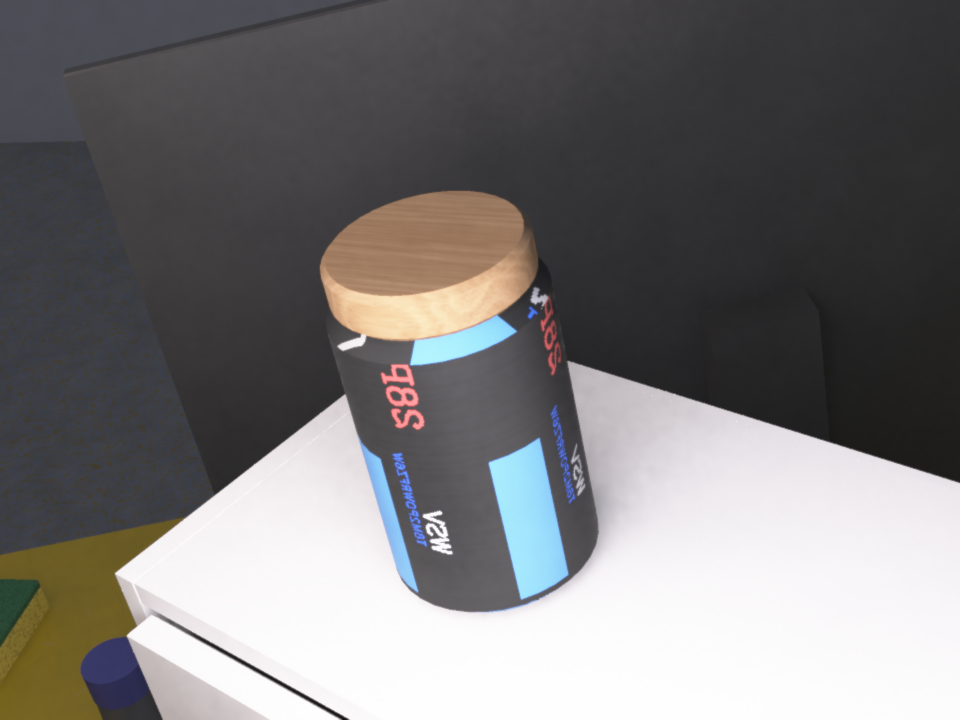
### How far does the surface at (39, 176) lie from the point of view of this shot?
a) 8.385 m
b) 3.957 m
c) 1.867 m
b

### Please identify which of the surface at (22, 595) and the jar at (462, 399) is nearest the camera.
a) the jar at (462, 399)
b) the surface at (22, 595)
a

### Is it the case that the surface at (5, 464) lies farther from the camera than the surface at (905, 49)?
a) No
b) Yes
b

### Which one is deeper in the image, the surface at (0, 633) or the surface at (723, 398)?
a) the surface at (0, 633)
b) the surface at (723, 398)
a

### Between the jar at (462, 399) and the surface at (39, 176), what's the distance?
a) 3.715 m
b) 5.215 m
a

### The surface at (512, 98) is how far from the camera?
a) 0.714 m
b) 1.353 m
a

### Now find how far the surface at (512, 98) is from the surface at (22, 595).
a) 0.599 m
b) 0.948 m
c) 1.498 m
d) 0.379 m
a

